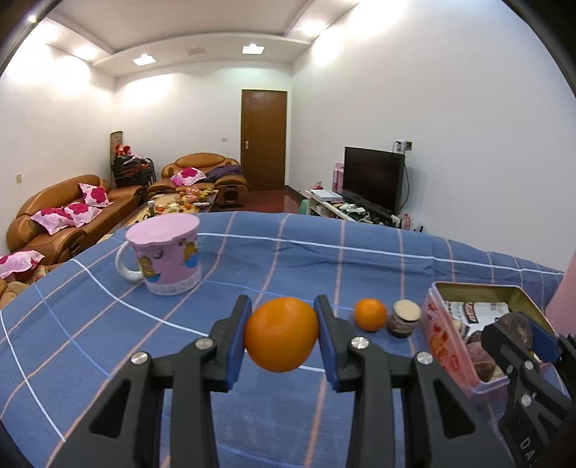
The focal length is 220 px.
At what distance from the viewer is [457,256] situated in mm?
258

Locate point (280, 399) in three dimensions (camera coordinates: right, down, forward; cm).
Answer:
(-0.1, 12.0, 14.2)

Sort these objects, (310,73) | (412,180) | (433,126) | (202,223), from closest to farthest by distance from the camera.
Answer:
(202,223) < (433,126) < (412,180) < (310,73)

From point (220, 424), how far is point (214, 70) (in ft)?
15.378

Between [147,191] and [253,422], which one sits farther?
[147,191]

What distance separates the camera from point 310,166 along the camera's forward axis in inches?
125.37

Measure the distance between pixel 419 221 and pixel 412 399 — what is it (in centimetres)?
159.4

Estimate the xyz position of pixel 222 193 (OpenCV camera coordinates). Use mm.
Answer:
(-859, -763, 3045)

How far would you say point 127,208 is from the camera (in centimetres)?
230.2

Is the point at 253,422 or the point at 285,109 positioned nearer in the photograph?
the point at 253,422

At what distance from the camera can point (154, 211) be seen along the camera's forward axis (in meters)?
1.527

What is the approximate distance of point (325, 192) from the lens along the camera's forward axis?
7.114ft

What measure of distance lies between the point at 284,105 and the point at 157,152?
2.593 meters

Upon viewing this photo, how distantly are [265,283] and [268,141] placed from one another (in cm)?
420.1

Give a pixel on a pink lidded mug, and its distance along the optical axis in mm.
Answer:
(167, 259), 233 mm

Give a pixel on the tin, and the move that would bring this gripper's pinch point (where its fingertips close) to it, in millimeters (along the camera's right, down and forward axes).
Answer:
[446, 345], offset (155, 59, 19)

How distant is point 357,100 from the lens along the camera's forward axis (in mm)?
1799

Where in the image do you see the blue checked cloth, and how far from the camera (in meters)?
[252,413], 0.129 meters

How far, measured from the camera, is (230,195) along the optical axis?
310.5 centimetres

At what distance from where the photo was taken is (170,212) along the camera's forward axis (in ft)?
5.294
